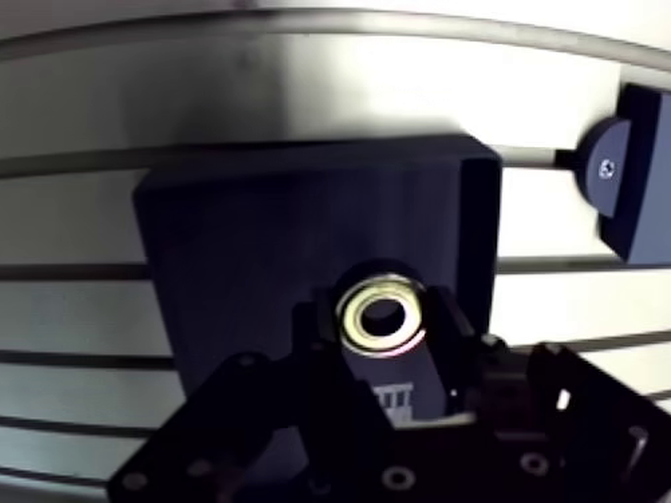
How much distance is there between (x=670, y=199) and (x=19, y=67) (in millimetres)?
272

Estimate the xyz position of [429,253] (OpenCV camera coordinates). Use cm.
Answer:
(3.8, 0.1, 20.8)

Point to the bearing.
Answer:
(385, 315)

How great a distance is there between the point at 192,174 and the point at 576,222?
16.6 centimetres

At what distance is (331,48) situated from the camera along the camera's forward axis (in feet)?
0.57

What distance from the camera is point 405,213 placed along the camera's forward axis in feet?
0.65

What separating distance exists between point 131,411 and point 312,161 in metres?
0.16

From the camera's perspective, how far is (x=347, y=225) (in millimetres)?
200

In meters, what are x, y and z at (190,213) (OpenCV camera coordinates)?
(-0.055, -0.015, 0.191)

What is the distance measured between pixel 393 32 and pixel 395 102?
0.03 meters

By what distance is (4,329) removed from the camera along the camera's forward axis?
214 millimetres

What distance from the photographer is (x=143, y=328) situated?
220 mm

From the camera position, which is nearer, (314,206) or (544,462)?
(544,462)

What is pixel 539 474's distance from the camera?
0.08m

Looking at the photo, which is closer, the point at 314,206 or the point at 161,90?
the point at 161,90

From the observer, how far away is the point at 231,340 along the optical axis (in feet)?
0.71

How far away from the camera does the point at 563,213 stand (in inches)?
8.39
